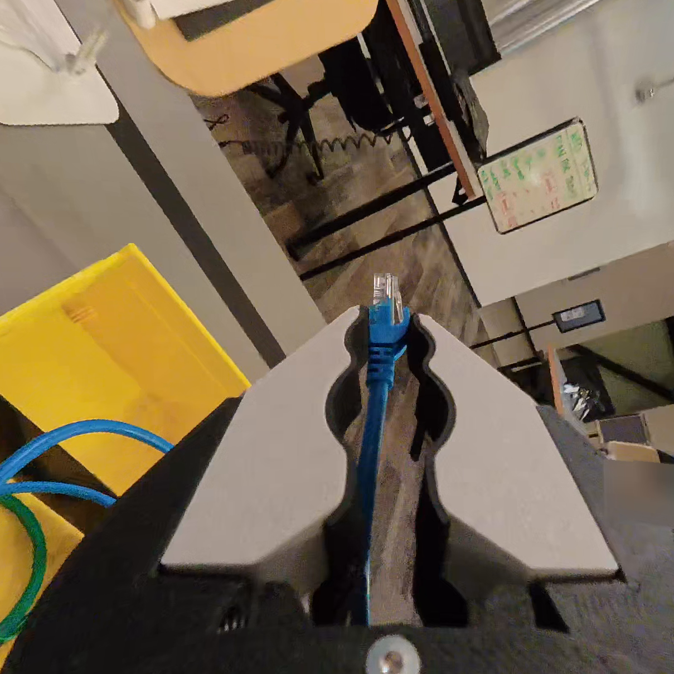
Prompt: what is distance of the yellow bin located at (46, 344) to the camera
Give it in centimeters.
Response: I'd say 41.1 cm.

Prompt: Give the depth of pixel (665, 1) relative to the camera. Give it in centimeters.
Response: I'd say 332.5 cm.

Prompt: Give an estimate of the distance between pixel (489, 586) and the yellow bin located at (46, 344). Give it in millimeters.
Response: 435 mm or so.

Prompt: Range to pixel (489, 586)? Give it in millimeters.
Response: About 63 mm.

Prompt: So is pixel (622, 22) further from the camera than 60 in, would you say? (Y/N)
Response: Y.

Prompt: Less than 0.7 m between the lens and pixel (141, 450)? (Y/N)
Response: Y.

